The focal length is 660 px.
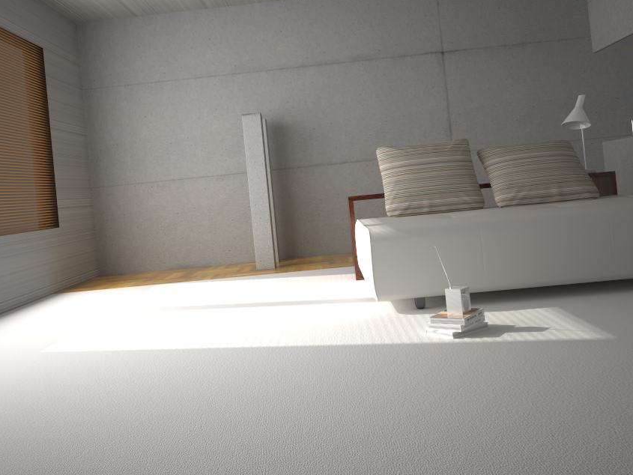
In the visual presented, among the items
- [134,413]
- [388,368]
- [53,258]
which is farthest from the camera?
[53,258]

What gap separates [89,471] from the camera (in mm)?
2106

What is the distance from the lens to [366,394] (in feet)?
8.58

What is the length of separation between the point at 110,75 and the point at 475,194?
4.91 metres

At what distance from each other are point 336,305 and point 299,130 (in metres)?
3.83

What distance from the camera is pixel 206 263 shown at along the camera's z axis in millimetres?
8117

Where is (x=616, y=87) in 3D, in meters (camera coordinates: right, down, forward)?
(3.58, -1.80, 7.90)

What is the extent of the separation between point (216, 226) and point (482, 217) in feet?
14.5

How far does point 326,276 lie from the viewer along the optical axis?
243 inches

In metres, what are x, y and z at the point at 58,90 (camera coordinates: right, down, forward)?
(-2.89, -1.65, 7.24)

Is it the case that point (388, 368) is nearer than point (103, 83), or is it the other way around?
point (388, 368)

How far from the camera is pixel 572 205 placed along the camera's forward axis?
4.83 meters

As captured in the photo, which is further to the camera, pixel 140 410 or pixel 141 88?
pixel 141 88

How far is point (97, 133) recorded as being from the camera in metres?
8.02

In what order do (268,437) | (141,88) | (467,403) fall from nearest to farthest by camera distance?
(268,437) → (467,403) → (141,88)

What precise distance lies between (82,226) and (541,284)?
17.9 ft

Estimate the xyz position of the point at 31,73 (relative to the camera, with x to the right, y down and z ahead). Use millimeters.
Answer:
(-3136, -1792, 7068)

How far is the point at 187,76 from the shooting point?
26.1 ft

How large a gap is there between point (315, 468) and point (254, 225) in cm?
524

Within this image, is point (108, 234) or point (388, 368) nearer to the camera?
point (388, 368)

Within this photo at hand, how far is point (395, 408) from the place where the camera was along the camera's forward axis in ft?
7.97

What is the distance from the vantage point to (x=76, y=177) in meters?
7.59

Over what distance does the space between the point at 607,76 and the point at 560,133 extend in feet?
2.88
